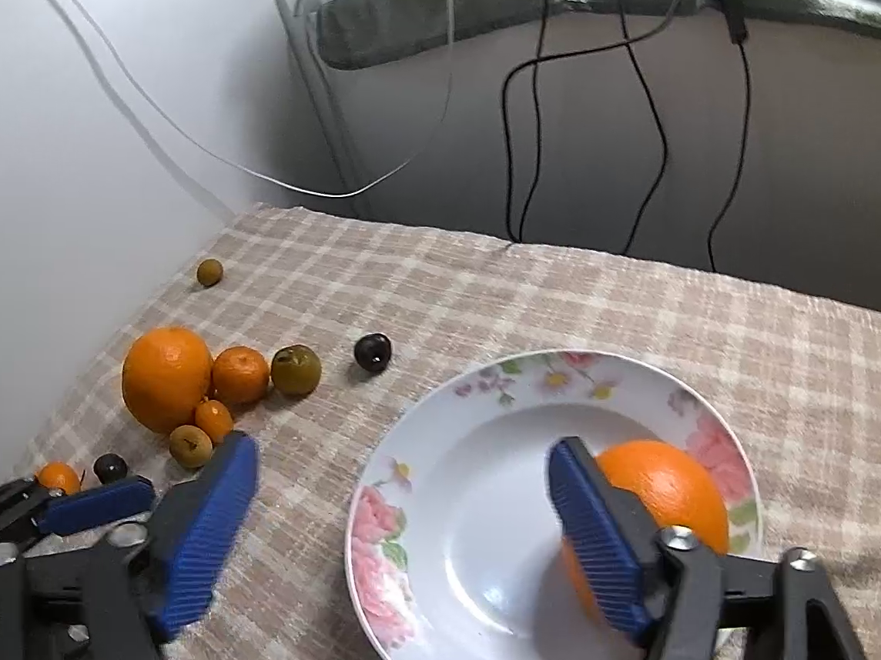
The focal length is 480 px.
The small fruit @ 295,368, when compared with the white floral plate @ 462,593 in the photo, sits on the left.
The big orange @ 166,371 reaches the small fruit @ 295,368 after moving, by the camera's directions, 8.1cm right, 0.2cm up and 2.2cm forward.
Which way the big orange @ 166,371 moves to reach the dark fruit @ 372,350, left or right in the image: right.
The answer for where the big orange @ 166,371 is vertically in the image relative to the white floral plate @ 462,593 is up.
In distance from the camera, the white floral plate @ 462,593 compared with the dark fruit @ 372,350 is closer.
